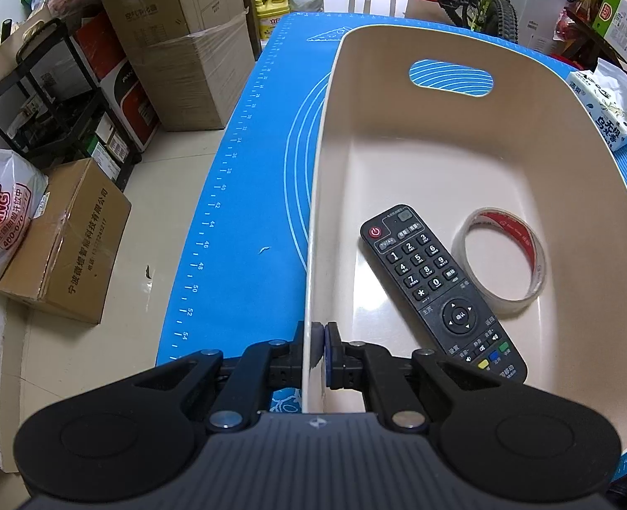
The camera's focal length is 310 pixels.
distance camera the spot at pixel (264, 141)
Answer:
29.5 cm
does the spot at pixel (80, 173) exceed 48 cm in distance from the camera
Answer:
yes
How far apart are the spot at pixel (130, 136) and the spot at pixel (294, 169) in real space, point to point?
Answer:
88.0 cm
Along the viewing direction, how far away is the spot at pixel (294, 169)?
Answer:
27.7 cm
